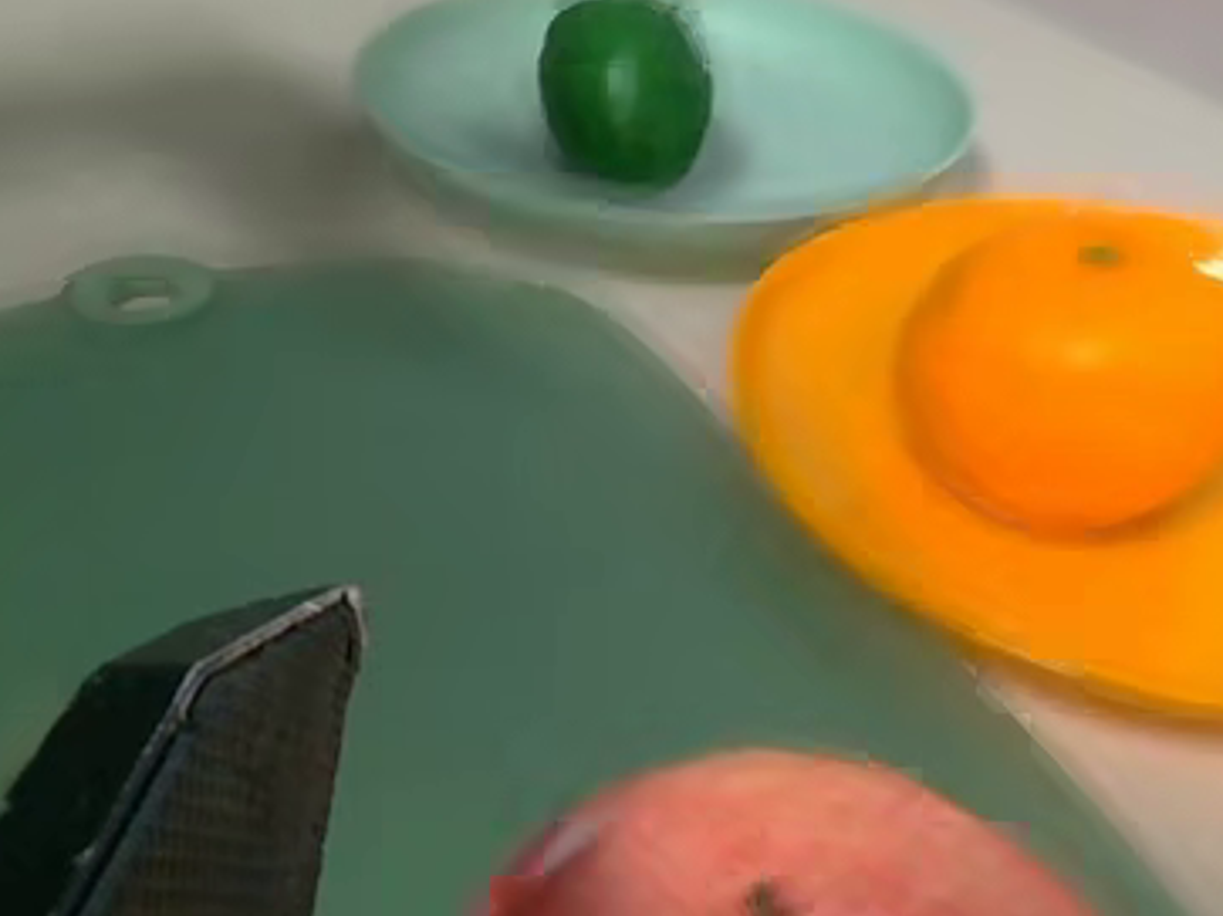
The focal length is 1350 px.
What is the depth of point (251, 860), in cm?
7.9
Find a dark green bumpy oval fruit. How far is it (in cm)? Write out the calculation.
Position in the image: (626, 86)
Opposite edges: (542, 91), (711, 91)
Span in the image = 711 − 542 = 169 px
Actual span ≈ 5.0 cm
Depth = focal length × actual span ÷ span in the image = 1350 × 5.0 ÷ 169 = 39.9 cm
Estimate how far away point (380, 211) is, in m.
0.39
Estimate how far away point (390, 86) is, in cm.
43.0
